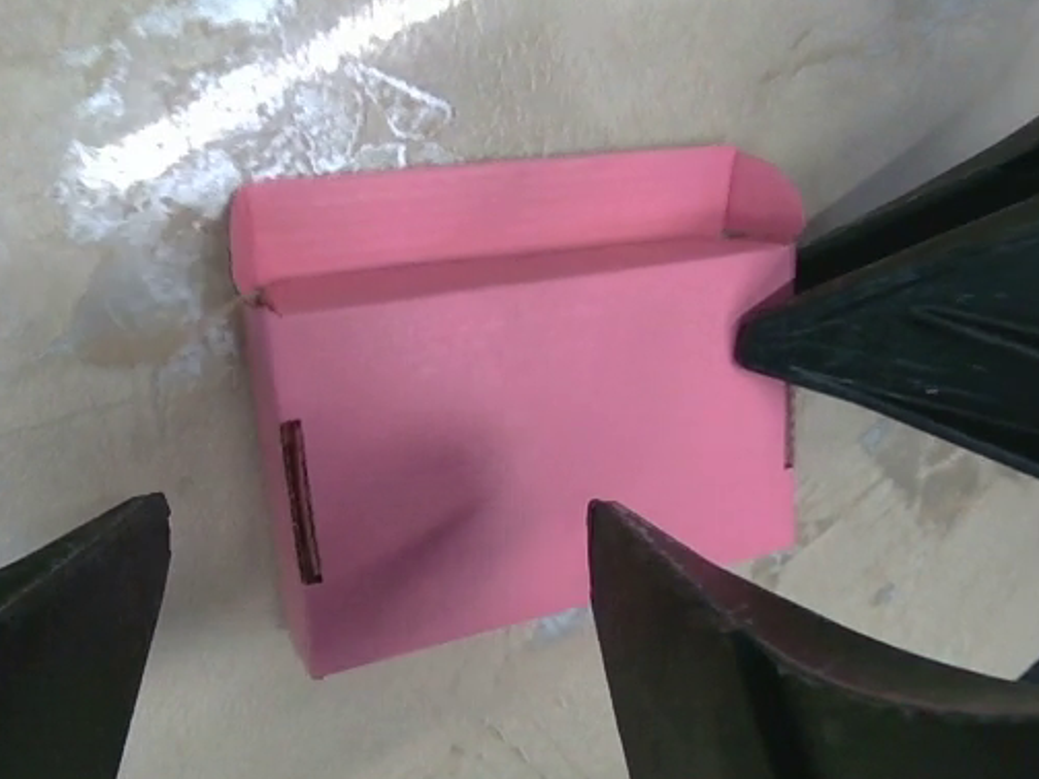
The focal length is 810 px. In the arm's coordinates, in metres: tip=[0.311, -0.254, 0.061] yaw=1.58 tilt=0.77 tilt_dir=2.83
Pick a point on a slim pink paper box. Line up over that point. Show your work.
Slim pink paper box: pixel (491, 345)
Where the gripper would land: (353, 493)
Offset right in the picture ≈ 0.029 m
Offset up in the picture ≈ 0.030 m
Picture right, in the arm's axes = (cos(yaw), sin(yaw)) = (cos(1.58), sin(1.58)) = (-0.009, 1.000)
Picture up, in the arm's axes = (-sin(yaw), cos(yaw)) = (-1.000, -0.009)
Move = offset right × picture right + offset up × picture up = 0.029 × (-0.009, 1.000) + 0.030 × (-1.000, -0.009) = (-0.030, 0.029) m
New position = tip + move = (0.311, -0.254) + (-0.030, 0.029) = (0.281, -0.225) m
Distance to move = √((-0.030)² + 0.029²) = 0.042 m
Lined up already (within 0.02 m)? 0.042 ≥ 0.02, so no
